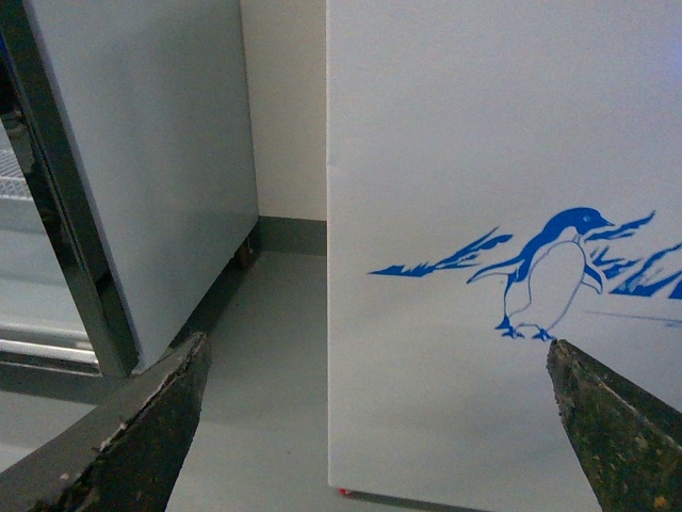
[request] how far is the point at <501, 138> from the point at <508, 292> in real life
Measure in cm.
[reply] 12 centimeters.
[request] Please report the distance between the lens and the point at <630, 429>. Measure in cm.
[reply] 7 centimeters.
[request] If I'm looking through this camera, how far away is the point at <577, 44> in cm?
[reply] 24 centimeters.
